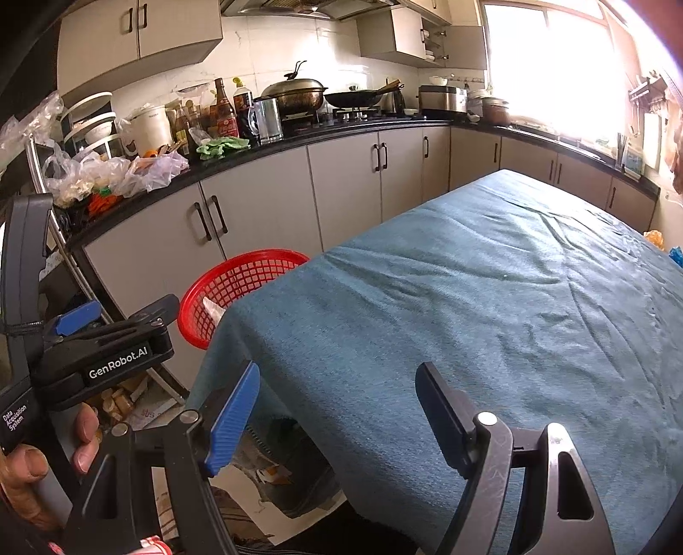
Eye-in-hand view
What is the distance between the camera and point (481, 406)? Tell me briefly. Somewhere near 12.6 centimetres.
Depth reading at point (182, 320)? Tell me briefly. 30.5 centimetres.
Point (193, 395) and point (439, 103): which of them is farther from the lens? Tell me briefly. Point (439, 103), I'd say.
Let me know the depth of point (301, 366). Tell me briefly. 16.3 centimetres or so.
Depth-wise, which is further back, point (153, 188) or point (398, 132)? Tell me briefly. Probably point (398, 132).
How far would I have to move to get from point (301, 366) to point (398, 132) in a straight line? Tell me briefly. Around 126.9 centimetres.
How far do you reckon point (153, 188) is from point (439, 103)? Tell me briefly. About 166.2 centimetres apart.
